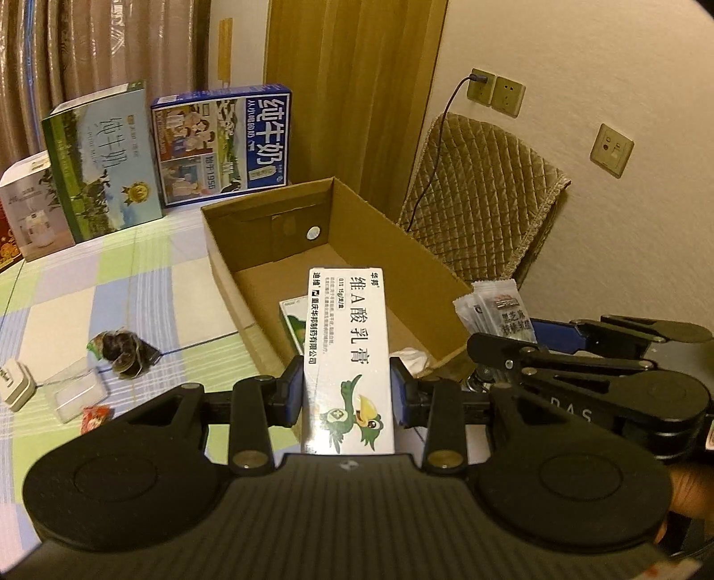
Q: Between the white ointment carton at (348, 357) and the green-and-white carton at (292, 321), which is nearer the lens? Tell me briefly.
A: I'd say the white ointment carton.
Q: Guess how far the red sachet at (93, 417) is from the lens. Tell me briefly.
A: It's 28.4 cm away.
Q: Measure the straight-line distance from the red sachet at (93, 417) to the open cardboard box at (437, 263). Tell me briefly.
A: It comes to 45.3 cm.
Q: What's the camera's distance to the dark wrapped snack at (122, 352)? Tell me briefly.
A: 33.9 cm.
Q: camera to the open cardboard box at (437, 263) distance pls
Tell me briefly.
A: It's 37.8 cm away.
